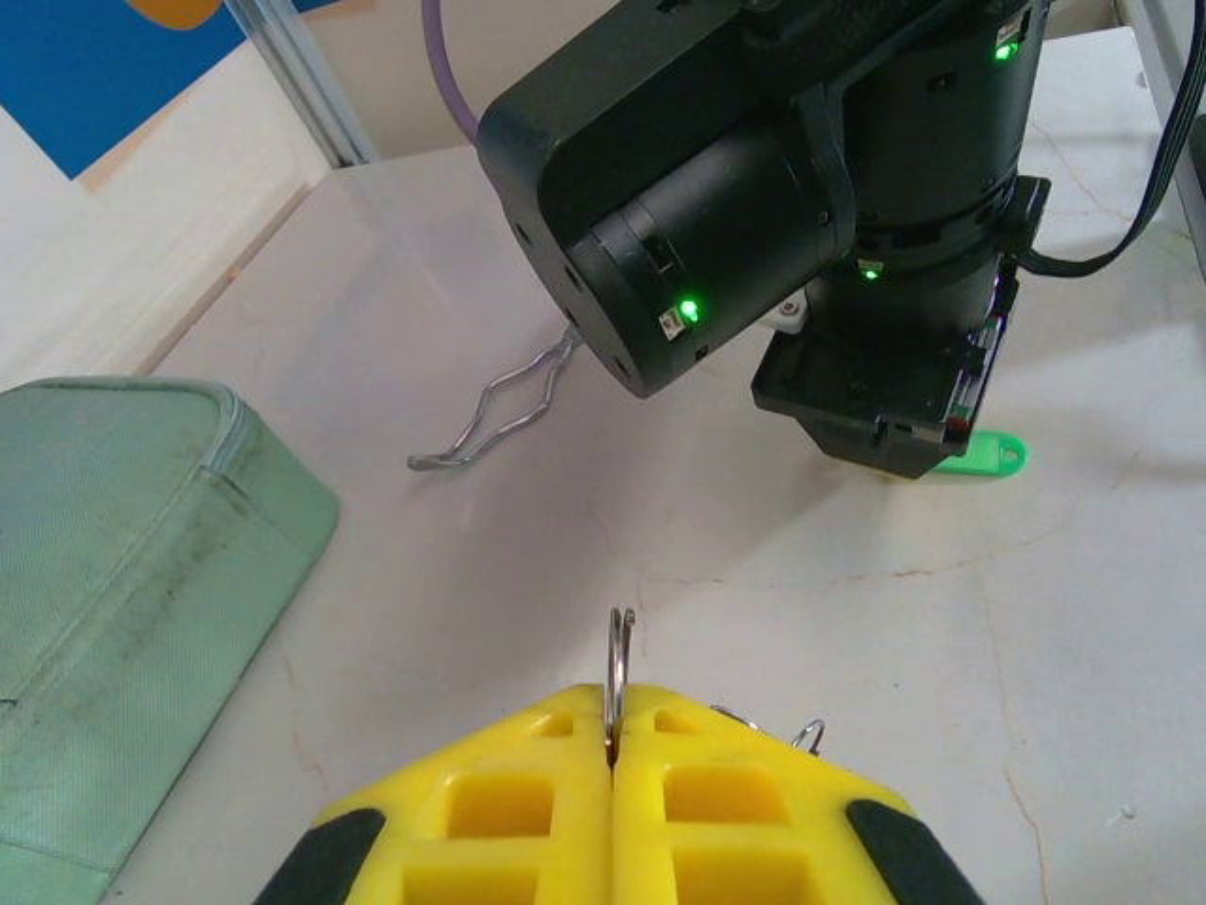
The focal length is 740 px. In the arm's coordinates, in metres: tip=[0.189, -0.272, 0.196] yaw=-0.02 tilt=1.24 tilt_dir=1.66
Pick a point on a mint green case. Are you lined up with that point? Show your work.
Mint green case: pixel (114, 547)
Spot straight below the gripper: below the picture
Gap right in the picture ≈ -0.254 m
Gap up in the picture ≈ 0.150 m
Picture right, in the arm's axes = (cos(yaw), sin(yaw)) = (cos(-0.02), sin(-0.02)) = (1.000, -0.020)
Picture up, in the arm's axes = (-sin(yaw), cos(yaw)) = (0.020, 1.000)
Move = gap right · picture right + gap up · picture up = -0.254 · (1.000, -0.020) + 0.150 · (0.020, 1.000) = (-0.251, 0.155) m
New position = tip + move = (0.189, -0.272) + (-0.251, 0.155) = (-0.062, -0.117) m
Length of the move = √((-0.251)² + 0.155²) = 0.295 m
Lined up (within 0.02 m)? 0.295 ≥ 0.02, so no
